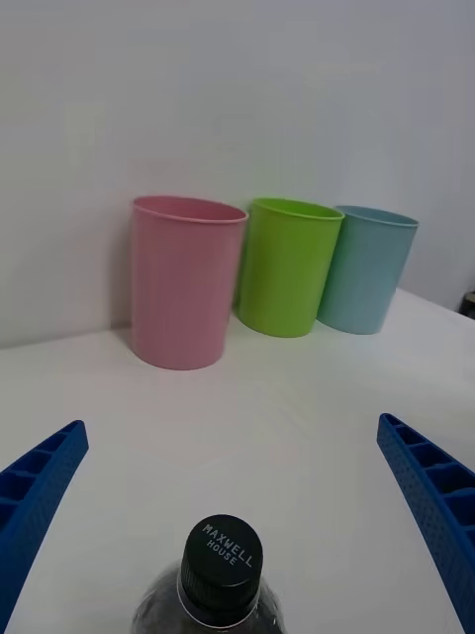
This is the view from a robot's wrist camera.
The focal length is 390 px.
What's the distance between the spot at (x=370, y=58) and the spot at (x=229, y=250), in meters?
around 0.512 metres
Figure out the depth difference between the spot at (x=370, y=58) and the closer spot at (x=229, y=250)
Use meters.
around 0.198 metres
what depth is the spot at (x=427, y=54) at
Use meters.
around 0.789 metres
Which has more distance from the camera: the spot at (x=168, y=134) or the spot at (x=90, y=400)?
the spot at (x=168, y=134)
